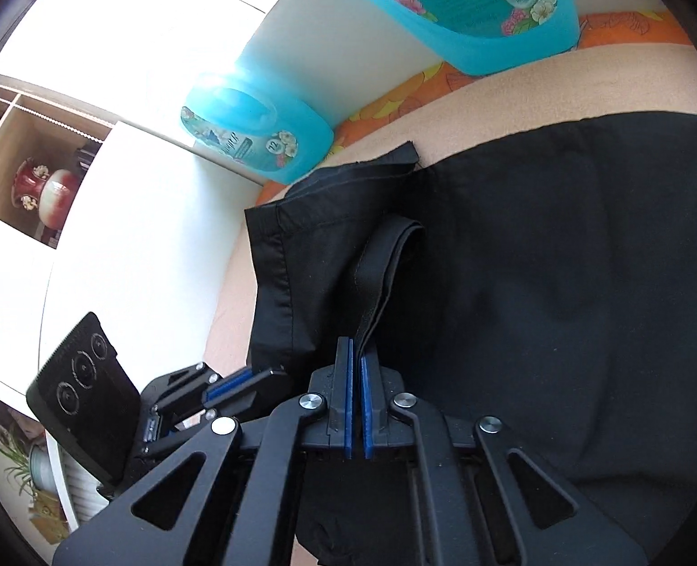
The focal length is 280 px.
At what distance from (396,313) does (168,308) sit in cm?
50.1

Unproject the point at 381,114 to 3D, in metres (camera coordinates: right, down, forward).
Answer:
(0.039, -0.198, 0.283)

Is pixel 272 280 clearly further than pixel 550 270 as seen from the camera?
Yes

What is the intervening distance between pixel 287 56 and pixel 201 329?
51.5 cm

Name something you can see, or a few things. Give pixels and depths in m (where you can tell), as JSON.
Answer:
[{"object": "red vase", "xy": [38, 189]}, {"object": "pants", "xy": [552, 284], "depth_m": 0.094}, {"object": "white panel", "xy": [137, 243], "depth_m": 0.430}]

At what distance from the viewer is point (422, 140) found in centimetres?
20.0

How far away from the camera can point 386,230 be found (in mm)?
141

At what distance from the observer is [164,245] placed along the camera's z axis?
1.540 ft

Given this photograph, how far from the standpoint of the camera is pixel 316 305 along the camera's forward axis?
138mm

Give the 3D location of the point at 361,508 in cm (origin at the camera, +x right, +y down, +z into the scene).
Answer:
(0.7, 13.1, 12.2)

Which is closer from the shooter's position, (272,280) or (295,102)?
(272,280)

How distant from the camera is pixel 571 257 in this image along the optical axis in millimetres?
89

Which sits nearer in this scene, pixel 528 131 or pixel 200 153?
pixel 528 131

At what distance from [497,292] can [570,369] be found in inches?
1.99

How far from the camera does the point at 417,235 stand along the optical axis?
0.520 feet

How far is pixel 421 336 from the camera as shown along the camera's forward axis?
14.3 centimetres

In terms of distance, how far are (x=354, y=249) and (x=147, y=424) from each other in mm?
185

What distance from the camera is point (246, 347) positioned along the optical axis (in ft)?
1.08
